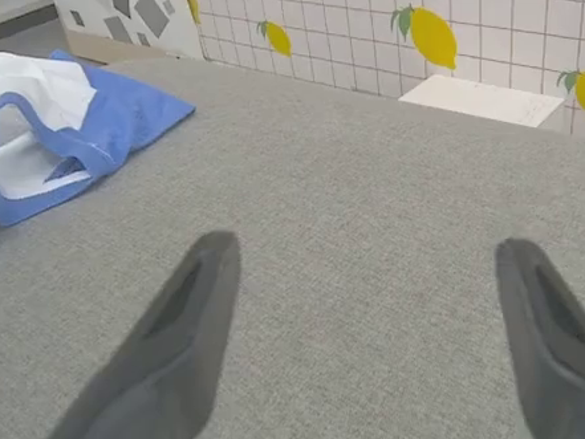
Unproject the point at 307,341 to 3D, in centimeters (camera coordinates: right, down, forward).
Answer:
(0.7, 5.0, 27.2)

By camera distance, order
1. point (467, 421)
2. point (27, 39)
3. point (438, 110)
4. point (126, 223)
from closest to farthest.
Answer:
point (467, 421) → point (126, 223) → point (438, 110) → point (27, 39)

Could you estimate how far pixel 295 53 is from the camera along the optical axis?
1.219 meters

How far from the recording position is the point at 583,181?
0.342m

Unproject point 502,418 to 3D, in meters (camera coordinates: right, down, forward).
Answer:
(0.074, 0.070, 0.226)

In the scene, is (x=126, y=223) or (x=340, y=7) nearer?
(x=126, y=223)

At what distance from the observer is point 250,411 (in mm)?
249

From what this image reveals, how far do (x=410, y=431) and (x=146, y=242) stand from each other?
180mm

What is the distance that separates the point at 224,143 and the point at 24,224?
12.9cm

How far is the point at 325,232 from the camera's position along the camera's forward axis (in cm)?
33.1

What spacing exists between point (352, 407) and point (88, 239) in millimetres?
188

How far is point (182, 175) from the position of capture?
404mm

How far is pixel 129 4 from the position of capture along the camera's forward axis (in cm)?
148.9

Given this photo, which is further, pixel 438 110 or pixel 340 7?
pixel 340 7

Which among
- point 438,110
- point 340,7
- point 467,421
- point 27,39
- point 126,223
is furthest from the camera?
point 27,39

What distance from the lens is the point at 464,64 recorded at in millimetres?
980

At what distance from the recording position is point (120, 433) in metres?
0.074

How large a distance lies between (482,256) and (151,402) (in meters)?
0.242

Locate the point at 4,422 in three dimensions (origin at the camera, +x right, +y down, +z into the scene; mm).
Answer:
(-113, 80, 269)

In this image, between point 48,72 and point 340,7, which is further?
point 340,7

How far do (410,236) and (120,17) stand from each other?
4.590ft

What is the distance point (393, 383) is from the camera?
0.809ft

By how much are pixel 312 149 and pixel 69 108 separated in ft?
0.568
